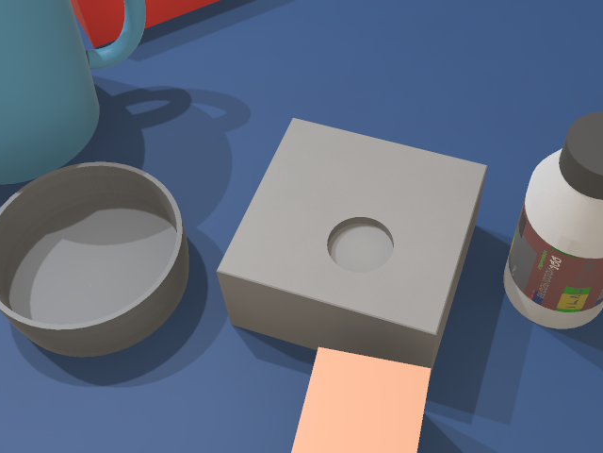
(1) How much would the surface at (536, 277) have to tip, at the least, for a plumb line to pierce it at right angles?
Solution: 90°
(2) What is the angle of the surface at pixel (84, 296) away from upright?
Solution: 90°
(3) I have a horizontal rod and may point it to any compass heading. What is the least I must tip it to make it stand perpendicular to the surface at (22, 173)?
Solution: 5°
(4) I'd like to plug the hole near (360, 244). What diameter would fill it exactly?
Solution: 2.6 cm
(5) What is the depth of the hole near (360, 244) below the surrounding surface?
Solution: 0.5 cm
